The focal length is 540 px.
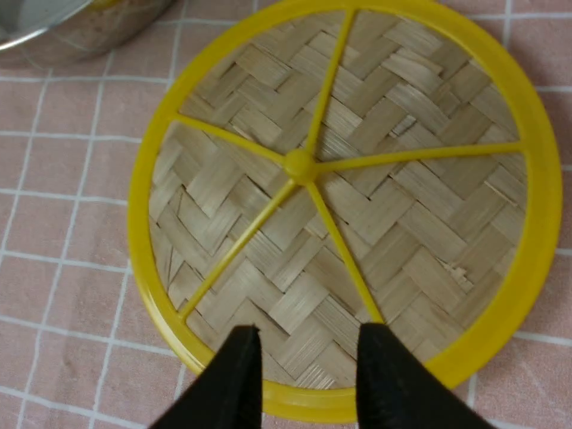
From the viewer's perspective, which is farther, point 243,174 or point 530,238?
point 243,174

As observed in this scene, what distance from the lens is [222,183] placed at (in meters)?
0.282

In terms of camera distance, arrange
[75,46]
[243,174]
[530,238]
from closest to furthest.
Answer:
[530,238], [243,174], [75,46]

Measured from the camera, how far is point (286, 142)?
0.271 metres

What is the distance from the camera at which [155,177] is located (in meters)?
0.307

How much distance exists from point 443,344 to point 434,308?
0.015m

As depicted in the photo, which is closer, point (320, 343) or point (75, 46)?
point (320, 343)

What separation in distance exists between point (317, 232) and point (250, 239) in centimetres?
3.5

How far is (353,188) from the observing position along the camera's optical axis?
255 millimetres

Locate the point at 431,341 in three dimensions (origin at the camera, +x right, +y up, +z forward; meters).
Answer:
(0.064, -0.056, 0.236)

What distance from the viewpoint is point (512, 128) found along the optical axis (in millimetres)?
250

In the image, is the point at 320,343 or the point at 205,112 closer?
the point at 320,343

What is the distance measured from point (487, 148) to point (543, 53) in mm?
65

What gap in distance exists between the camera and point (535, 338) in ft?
0.789

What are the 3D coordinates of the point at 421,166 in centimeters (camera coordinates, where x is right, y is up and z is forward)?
(6.3, 2.2, 25.0)

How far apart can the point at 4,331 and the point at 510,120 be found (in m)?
0.312

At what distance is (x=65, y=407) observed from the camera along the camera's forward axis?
0.306m

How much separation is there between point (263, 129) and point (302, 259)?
7.2 centimetres

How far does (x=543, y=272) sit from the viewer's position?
232 mm

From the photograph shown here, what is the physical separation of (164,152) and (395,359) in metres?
0.238

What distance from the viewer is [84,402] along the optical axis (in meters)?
0.303

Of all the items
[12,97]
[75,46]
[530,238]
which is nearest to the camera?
[530,238]

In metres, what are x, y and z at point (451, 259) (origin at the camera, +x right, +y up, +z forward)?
(0.074, -0.020, 0.240)
